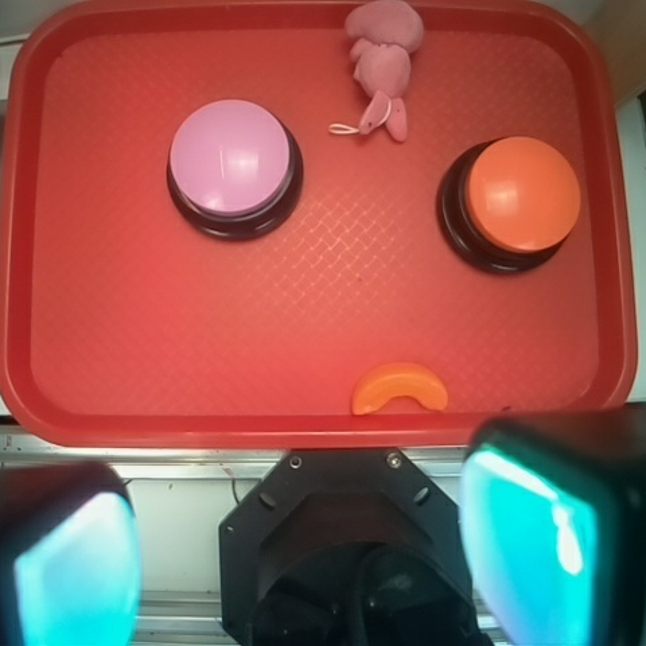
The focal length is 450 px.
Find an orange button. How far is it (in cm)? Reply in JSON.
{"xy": [518, 194], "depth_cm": 25.6}
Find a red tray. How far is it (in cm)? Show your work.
Pixel: (300, 377)
Endpoints: (0, 224), (626, 224)
Apparent span = 626 - 0 = 626 px
Actual span ≈ 41.0 cm
Distance from the camera = focal length * actual span / apparent span = 450 * 41.0 / 626 = 29.5 cm
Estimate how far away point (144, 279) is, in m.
0.285
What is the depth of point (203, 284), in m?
0.285
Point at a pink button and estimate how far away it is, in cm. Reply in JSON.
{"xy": [233, 159], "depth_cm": 25.6}
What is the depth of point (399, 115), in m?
0.280
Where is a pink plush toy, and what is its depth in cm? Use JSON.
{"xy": [380, 61], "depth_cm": 26.4}
